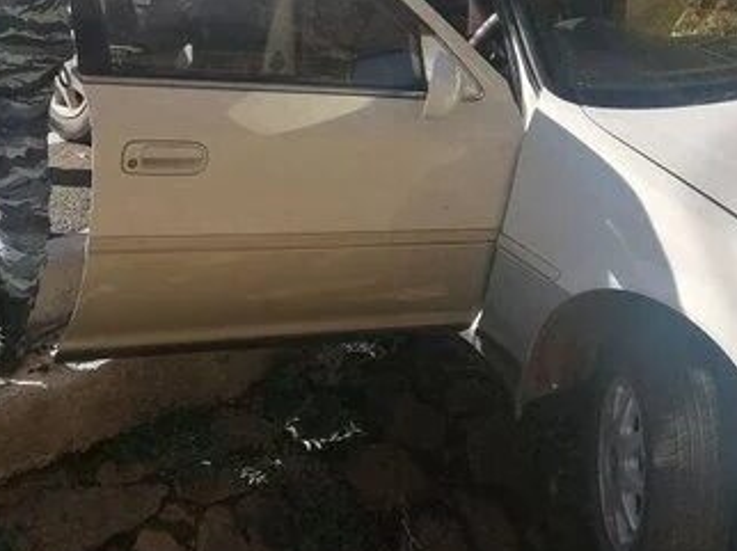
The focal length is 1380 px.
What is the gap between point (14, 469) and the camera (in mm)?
3769

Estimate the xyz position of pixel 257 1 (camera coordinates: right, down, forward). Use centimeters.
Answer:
(-28, -70, 349)

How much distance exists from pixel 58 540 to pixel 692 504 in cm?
162

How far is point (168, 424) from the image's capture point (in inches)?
159

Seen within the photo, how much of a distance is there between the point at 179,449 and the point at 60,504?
1.20ft

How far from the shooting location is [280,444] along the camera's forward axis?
411 centimetres

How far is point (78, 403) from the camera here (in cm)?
386

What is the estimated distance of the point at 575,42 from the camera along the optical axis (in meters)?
3.68

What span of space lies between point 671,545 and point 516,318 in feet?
2.36

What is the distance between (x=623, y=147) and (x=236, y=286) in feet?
3.38

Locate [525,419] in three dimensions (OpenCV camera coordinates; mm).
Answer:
(480, 436, 4266)

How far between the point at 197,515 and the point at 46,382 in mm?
554

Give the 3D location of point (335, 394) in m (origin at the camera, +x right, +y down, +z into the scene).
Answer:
(-0.10, 0.36, 4.29)

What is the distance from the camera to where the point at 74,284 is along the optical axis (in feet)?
13.4

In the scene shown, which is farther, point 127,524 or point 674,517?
point 127,524

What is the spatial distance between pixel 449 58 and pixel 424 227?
0.46m

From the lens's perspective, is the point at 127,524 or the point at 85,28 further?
the point at 127,524

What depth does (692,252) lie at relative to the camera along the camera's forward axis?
10.4ft

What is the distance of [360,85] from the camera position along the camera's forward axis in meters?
3.45

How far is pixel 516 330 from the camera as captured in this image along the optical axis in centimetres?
366
